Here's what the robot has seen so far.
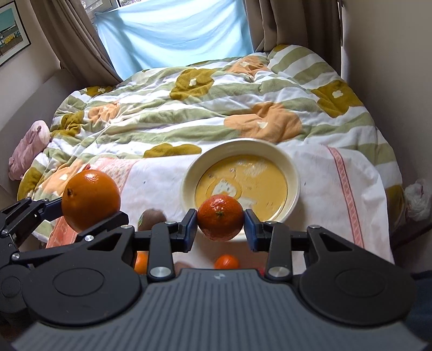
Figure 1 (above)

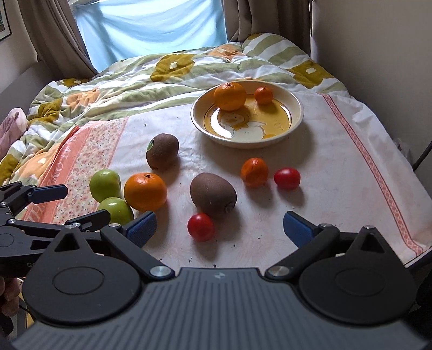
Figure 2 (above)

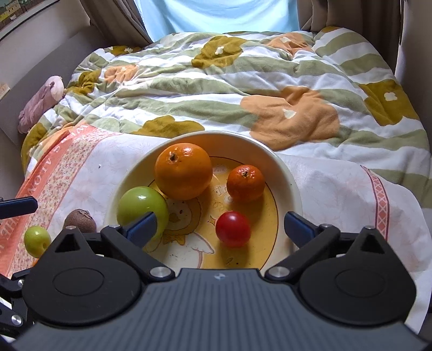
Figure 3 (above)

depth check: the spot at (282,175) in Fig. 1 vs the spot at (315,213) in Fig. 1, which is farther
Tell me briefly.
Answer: Looks like the spot at (282,175) in Fig. 1.
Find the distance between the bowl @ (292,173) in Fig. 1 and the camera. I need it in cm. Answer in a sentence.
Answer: The depth is 31.4 centimeters.
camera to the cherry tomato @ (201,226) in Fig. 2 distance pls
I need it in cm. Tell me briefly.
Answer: 21.5 centimeters or so.
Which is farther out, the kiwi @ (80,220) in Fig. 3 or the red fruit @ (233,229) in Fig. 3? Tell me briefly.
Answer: the kiwi
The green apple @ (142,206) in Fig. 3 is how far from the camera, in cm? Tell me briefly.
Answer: Depth: 16.4 centimeters.
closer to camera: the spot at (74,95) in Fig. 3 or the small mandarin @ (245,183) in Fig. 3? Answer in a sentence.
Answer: Pretty sure it's the small mandarin @ (245,183) in Fig. 3.
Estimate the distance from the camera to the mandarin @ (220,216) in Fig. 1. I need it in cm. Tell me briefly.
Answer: Close to 12.8 centimeters.
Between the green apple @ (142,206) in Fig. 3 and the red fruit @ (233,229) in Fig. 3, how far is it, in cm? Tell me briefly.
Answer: roughly 8.0 centimeters
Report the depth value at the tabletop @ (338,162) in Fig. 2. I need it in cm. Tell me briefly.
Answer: Somewhere near 27.5 centimeters.
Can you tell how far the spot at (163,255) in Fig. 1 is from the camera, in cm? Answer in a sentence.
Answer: Its depth is about 6.7 centimeters.
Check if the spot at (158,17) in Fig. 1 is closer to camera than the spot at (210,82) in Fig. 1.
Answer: No
